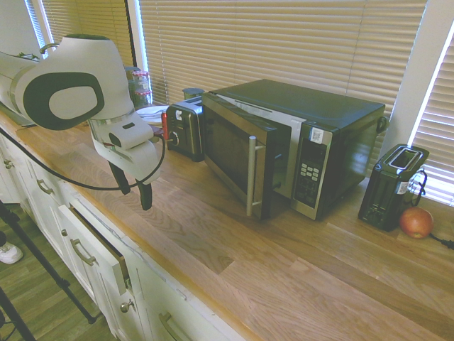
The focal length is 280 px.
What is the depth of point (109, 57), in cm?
44.9
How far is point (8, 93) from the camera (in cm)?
41.9
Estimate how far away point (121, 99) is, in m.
0.491
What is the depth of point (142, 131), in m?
0.497
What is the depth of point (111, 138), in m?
0.493
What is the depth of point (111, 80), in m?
0.462
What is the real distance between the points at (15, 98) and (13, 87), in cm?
1.8
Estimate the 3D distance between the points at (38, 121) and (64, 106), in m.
0.043
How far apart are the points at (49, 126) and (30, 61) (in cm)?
12.3
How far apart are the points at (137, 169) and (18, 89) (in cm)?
20.6
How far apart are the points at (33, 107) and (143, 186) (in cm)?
23.8
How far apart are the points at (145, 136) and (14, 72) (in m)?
0.208
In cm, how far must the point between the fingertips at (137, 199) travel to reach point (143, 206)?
5.0
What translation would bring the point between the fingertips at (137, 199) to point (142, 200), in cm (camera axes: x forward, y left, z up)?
-5.0, -2.7, 0.2
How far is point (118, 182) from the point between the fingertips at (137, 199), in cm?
5.7
